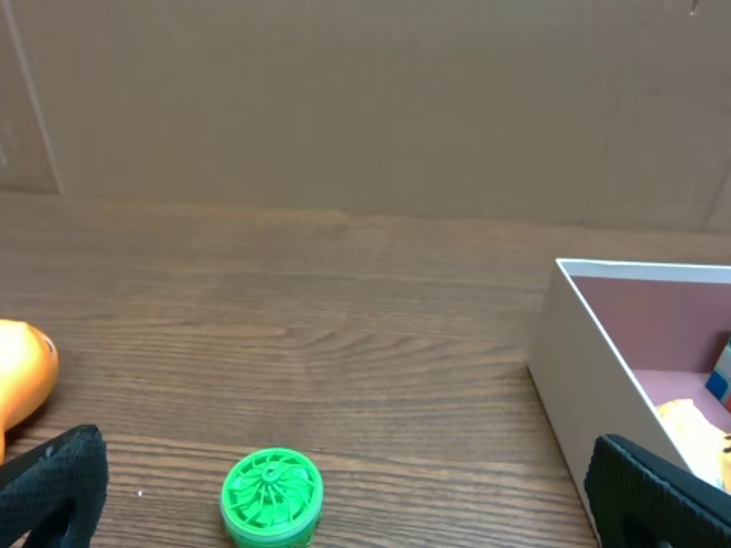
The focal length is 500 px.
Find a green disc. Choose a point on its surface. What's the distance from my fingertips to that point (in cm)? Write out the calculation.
Where the fingertips would meet: pixel (347, 450), depth ≈ 9.5 cm
Green disc: pixel (274, 495), depth ≈ 24.2 cm
Ahead = object depth - fingertip depth = 24.2 - 9.5 = 14.7 cm
Right of the fingertips ≈ -3.7 cm
Down from the fingertips ≈ 7.4 cm
Distance = √(ahead² + right² + down²) = √(14.7² + (-3.7)² + 7.4²) = 16.9 cm
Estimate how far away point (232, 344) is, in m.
0.381
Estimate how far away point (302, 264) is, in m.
0.494
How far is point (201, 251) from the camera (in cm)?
51.1
